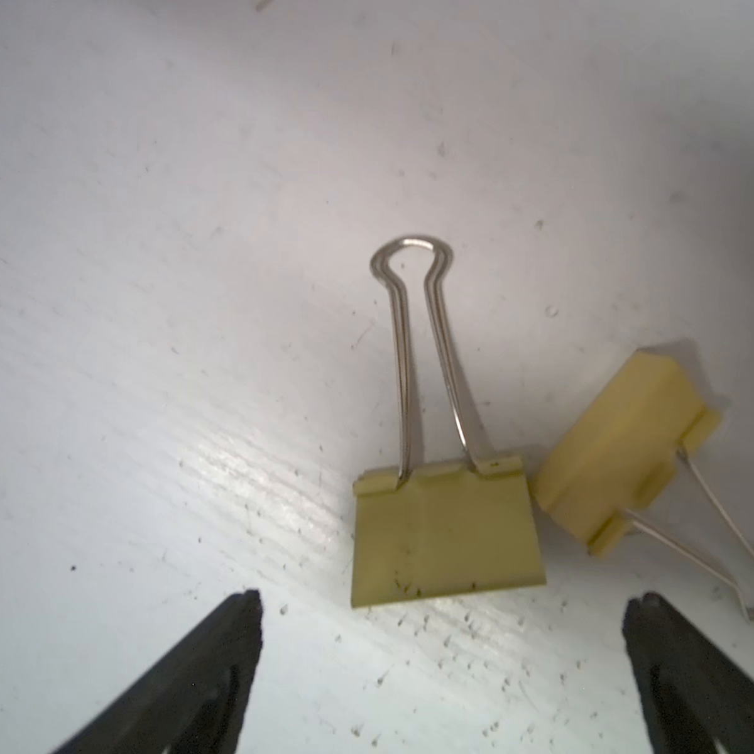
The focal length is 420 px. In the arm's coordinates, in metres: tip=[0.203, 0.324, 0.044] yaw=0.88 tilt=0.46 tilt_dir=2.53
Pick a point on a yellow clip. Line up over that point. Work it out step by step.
Yellow clip: at (445, 522)
Spot straight below the gripper: (444, 585)
Gap right in the image ≈ 0.000 m
Gap up in the image ≈ 0.013 m
Image right, in the arm's axes = (cos(yaw), sin(yaw)) = (cos(0.88), sin(0.88)) = (0.637, 0.771)
Image up, in the arm's axes = (-sin(yaw), cos(yaw)) = (-0.771, 0.637)
Move = gap right × image right + gap up × image up = 0.000 × (0.637, 0.771) + 0.013 × (-0.771, 0.637) = (-0.010, 0.008) m
New position = tip + move = (0.203, 0.324) + (-0.010, 0.008) = (0.193, 0.332) m
Length of the move = √((-0.010)² + 0.008²) = 0.013 m
Already lined up (within 0.02 m)? 0.013 < 0.02, so yes
